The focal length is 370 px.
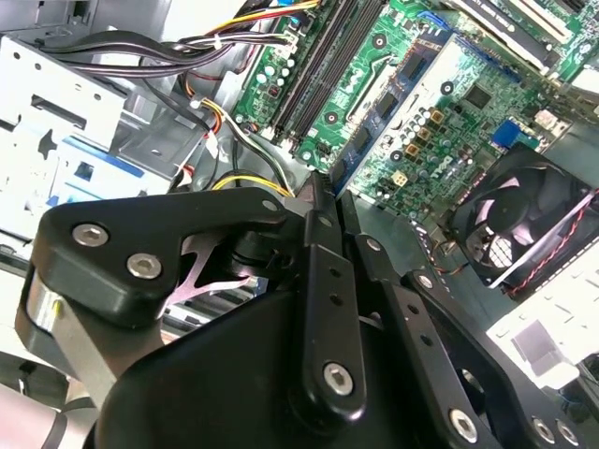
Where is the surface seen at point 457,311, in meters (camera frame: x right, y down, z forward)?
(0.047, 0.027, 0.110)

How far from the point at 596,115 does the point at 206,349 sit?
0.336 meters

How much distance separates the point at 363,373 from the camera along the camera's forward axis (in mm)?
67

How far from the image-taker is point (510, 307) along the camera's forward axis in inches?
10.31

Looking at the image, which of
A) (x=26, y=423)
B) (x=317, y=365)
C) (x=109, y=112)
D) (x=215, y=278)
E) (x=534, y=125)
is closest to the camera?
(x=317, y=365)

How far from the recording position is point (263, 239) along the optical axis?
0.356 ft

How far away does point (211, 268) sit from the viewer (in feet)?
0.350

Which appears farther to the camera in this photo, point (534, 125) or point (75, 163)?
point (534, 125)

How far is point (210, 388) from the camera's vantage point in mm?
60

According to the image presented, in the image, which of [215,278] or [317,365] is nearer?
[317,365]

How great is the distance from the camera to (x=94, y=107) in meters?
0.193

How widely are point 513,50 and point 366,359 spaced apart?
10.15 inches

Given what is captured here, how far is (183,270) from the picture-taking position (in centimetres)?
9.4

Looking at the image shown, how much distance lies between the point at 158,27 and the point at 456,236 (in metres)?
0.318

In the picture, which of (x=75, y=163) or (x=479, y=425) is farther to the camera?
(x=75, y=163)

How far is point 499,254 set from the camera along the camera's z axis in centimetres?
27.4

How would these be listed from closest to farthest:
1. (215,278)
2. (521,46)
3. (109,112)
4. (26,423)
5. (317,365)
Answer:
1. (317,365)
2. (215,278)
3. (109,112)
4. (521,46)
5. (26,423)

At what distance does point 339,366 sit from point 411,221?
0.356m

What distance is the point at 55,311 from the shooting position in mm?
73

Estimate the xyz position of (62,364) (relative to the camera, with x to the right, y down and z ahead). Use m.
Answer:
(-0.052, 0.031, 0.080)

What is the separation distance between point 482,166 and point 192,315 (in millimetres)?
302

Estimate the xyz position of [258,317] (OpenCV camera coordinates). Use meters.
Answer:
(-0.008, 0.020, 0.078)

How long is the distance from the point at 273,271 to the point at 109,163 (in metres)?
0.140
